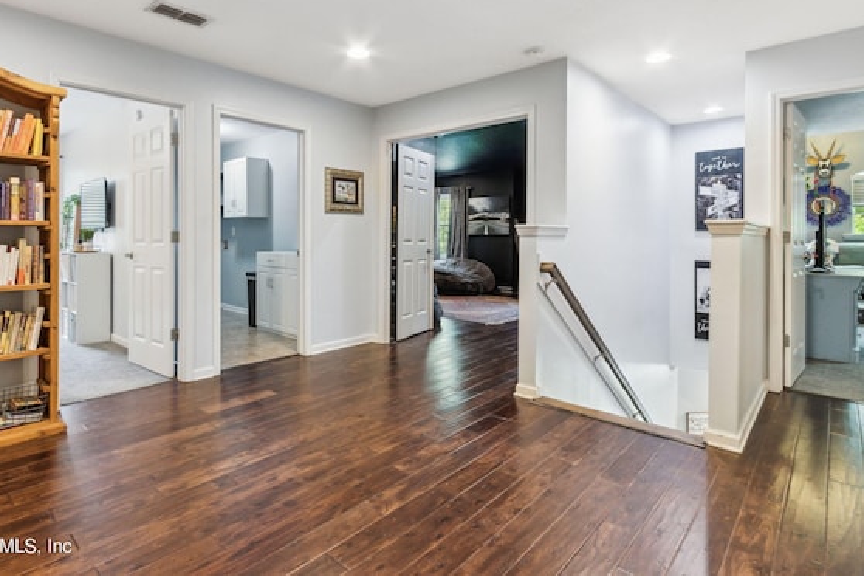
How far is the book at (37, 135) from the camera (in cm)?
271.7
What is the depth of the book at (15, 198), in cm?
266.4
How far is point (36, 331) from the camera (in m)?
2.709
